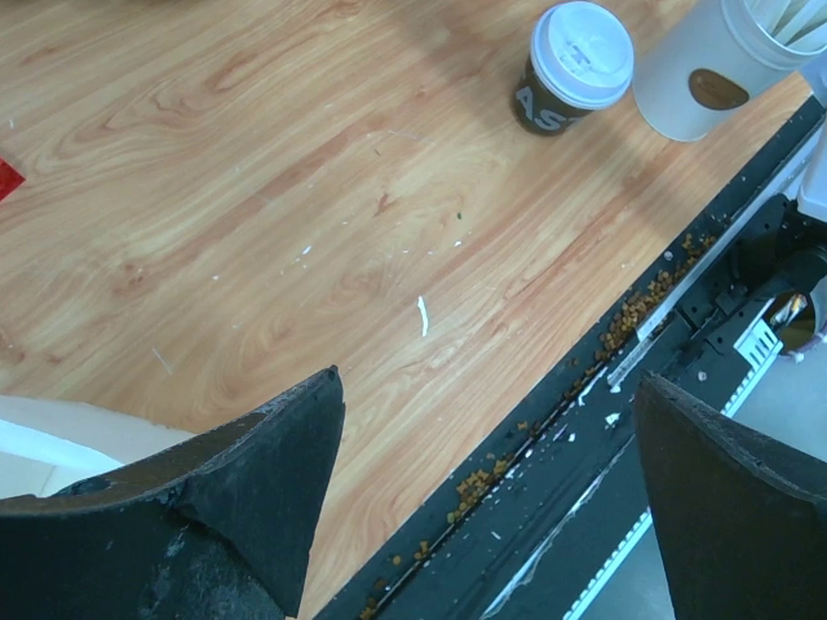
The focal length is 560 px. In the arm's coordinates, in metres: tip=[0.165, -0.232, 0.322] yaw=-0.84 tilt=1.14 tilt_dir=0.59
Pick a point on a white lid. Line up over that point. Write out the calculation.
White lid: pixel (580, 51)
Going straight down, the gripper lands at: (370, 420)
Gap right in the image ≈ 0.135 m
Gap up in the image ≈ 0.287 m
Image right, in the arm's axes = (cos(yaw), sin(yaw)) = (cos(-0.84), sin(-0.84)) = (0.667, -0.745)
Image up, in the arm's axes = (-sin(yaw), cos(yaw)) = (0.745, 0.667)
Move = gap right × image right + gap up × image up = 0.135 × (0.667, -0.745) + 0.287 × (0.745, 0.667) = (0.304, 0.091) m
New position = tip + move = (0.165, -0.232) + (0.304, 0.091) = (0.469, -0.141) m
Length of the move = √(0.304² + 0.091²) = 0.317 m
Lined up to begin with (within 0.02 m)? 0.317 ≥ 0.02, so no
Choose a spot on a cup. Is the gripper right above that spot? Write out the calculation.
Cup: pixel (717, 61)
Going straight down, the gripper lands at: (370, 420)
Gap right in the image ≈ 0.264 m
Gap up in the image ≈ 0.306 m
Image right, in the arm's axes = (cos(yaw), sin(yaw)) = (cos(-0.84), sin(-0.84)) = (0.667, -0.745)
Image up, in the arm's axes = (-sin(yaw), cos(yaw)) = (0.745, 0.667)
Move = gap right × image right + gap up × image up = 0.264 × (0.667, -0.745) + 0.306 × (0.745, 0.667) = (0.404, 0.007) m
New position = tip + move = (0.165, -0.232) + (0.404, 0.007) = (0.569, -0.225) m
Length of the move = √(0.404² + 0.007²) = 0.404 m
Lined up (within 0.02 m)? 0.404 ≥ 0.02, so no
